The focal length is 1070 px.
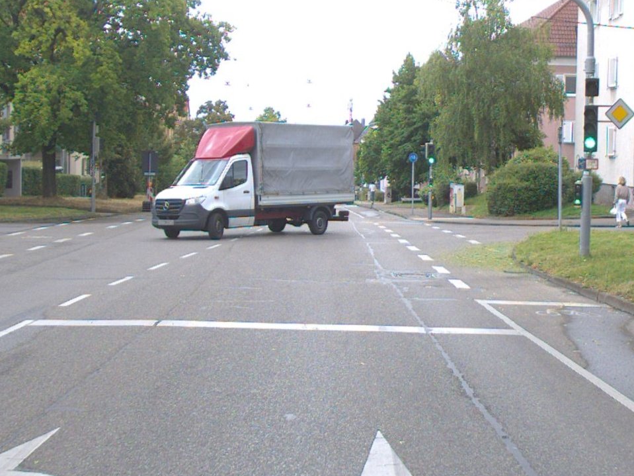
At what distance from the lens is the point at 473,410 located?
767cm

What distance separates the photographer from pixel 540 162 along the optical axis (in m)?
44.6

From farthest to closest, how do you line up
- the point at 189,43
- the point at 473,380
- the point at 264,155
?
the point at 189,43 > the point at 264,155 > the point at 473,380

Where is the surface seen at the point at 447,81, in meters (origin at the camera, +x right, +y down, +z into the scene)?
(6.73, -7.68, 54.71)

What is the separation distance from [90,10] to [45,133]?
573 cm

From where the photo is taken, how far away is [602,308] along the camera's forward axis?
50.5 ft

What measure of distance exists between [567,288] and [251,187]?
13919 mm

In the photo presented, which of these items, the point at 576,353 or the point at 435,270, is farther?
the point at 435,270

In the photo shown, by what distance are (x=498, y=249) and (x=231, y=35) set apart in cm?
2823

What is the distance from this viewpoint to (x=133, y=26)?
46.9 m

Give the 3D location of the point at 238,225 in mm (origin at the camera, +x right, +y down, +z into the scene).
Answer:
(-2206, -350, 30163)

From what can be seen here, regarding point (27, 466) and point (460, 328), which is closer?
point (27, 466)

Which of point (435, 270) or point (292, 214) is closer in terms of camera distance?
point (435, 270)

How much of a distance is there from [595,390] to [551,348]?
2.37m

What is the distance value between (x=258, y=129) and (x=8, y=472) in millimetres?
24960

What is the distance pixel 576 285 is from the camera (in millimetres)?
18156

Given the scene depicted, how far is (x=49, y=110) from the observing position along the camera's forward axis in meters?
42.6

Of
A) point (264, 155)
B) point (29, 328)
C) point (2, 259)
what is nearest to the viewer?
point (29, 328)

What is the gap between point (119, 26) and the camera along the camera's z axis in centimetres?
4748

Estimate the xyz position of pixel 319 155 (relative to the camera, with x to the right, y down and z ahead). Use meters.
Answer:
(0.09, -2.38, 32.42)

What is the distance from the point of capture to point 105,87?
46.5 m

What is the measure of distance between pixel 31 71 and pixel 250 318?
37.3 m

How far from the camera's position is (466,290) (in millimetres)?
17264
